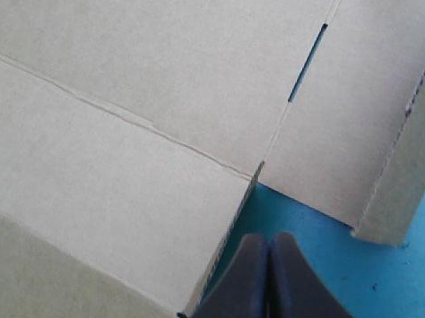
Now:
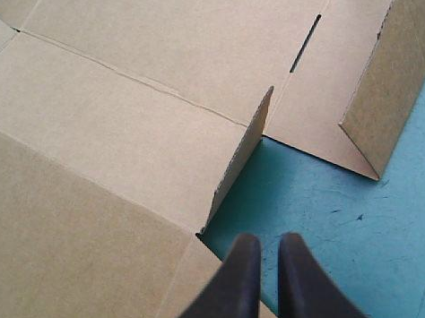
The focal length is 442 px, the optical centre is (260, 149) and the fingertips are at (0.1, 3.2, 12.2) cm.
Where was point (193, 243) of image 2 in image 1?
out of view
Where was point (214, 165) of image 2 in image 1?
[198, 222]
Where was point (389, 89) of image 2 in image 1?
[417, 159]
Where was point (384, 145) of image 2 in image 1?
[406, 216]
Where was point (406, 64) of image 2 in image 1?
out of view
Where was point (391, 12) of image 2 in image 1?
out of view
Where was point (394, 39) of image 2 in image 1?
out of view
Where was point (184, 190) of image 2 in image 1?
[162, 256]
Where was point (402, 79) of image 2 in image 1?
out of view
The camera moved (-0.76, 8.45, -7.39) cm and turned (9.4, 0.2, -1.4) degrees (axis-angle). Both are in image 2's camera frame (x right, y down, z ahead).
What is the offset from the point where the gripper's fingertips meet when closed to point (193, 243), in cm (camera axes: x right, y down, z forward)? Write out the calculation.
Same point in image 1: out of view, so can't triangulate
Estimated depth ≈ 33.8 cm
Right of the camera = (x - centre x) * depth / focal length = (193 - 260) * 33.8 / 442 = -5.1 cm
Down from the camera = (y - centre y) * depth / focal length = (243 - 149) * 33.8 / 442 = 7.2 cm
From the fingertips = (right, down, depth) - fingertips = (-5.1, 7.2, 33.8) - (0.1, 3.2, 12.2) = (-5.2, 4.0, 21.6) cm
Is that point where the fingertips would close? no
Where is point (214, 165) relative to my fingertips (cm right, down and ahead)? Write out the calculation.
Same point in image 1: (198, 222)
Lens distortion: small
Corrected for the turn = (198, 222) rotated by (-9.4, -0.2, 1.4) degrees = (191, 298)
Disparity in y = 298 - 165 = 133 px
Pixels from centre = 298 - 149 = 149 px
Depth = (focal length * move down - pixels from centre * move ahead) / disparity = (442 * 8.45 - 149 * (-7.39)) / 133 = (3734.9 - (-1101.11)) / 133 = 4836.01 / 133 = 36.4 cm
Right of the camera = (x - centre x) * depth / focal length = (214 - 260) * 36.4 / 442 = -3.8 cm
Down from the camera = (y - centre y) * depth / focal length = (165 - 149) * 36.4 / 442 = 1.3 cm
From the fingertips = (right, down, depth) - fingertips = (-3.8, 1.3, 36.4) - (0.1, 3.2, 12.2) = (-3.9, -1.9, 24.2) cm
Is that point where the fingertips would close? no
